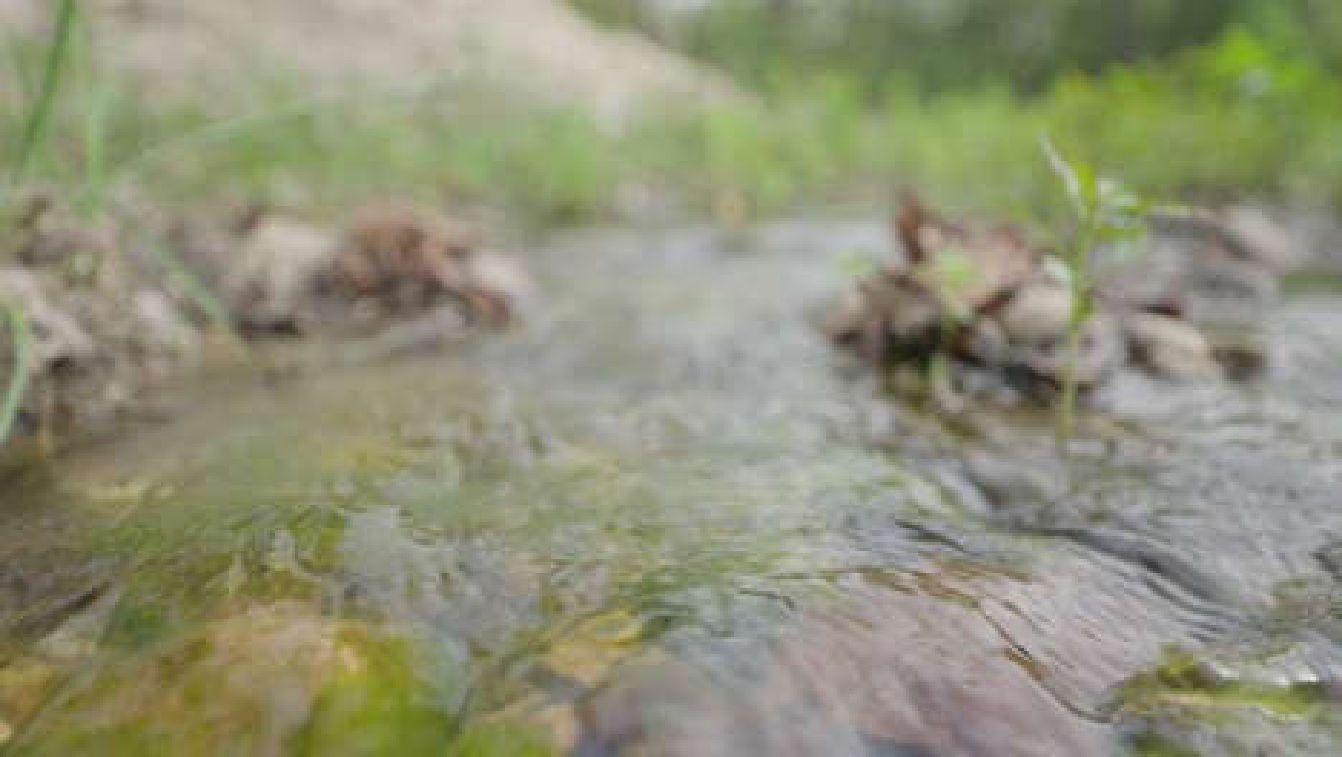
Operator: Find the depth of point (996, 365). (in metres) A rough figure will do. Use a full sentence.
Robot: Seen from the camera, point (996, 365) lies at a depth of 0.55 metres.
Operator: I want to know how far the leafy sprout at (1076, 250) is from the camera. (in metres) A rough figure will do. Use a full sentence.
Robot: The photo places the leafy sprout at (1076, 250) at a depth of 0.45 metres.
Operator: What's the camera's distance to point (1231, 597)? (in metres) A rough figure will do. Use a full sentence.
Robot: The depth of point (1231, 597) is 0.33 metres.
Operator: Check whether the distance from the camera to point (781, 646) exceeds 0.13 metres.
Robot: Yes.
